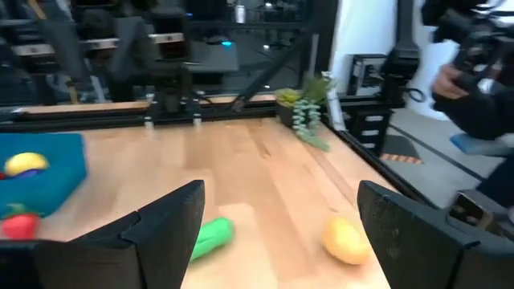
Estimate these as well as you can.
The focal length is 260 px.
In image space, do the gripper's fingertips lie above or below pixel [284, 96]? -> below
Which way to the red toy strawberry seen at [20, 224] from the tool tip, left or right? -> left
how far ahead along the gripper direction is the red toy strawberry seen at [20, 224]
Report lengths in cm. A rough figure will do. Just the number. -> 15
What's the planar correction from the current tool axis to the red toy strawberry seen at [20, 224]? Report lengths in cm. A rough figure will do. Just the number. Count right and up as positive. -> -28, -13
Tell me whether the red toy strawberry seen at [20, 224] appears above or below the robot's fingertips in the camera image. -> below
